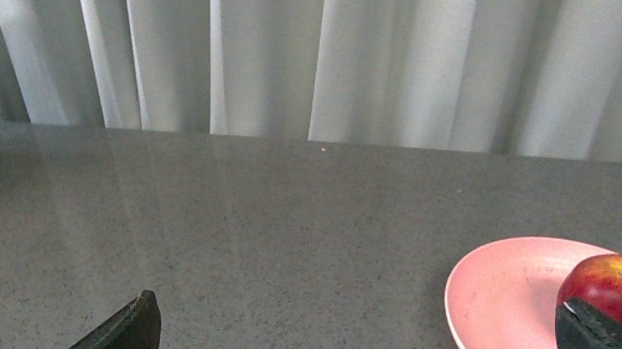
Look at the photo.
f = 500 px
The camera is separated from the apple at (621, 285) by 35.6 centimetres.
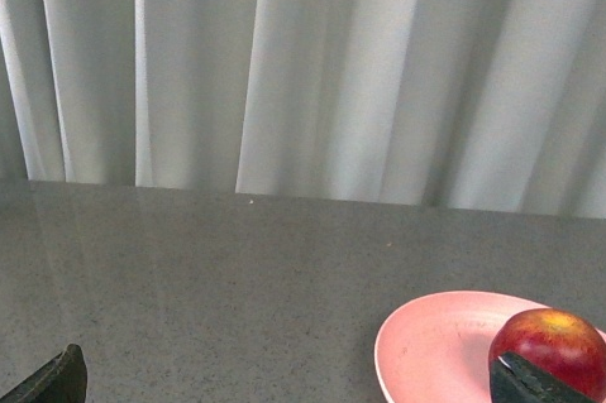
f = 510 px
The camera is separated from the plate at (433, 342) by 45.7 centimetres.
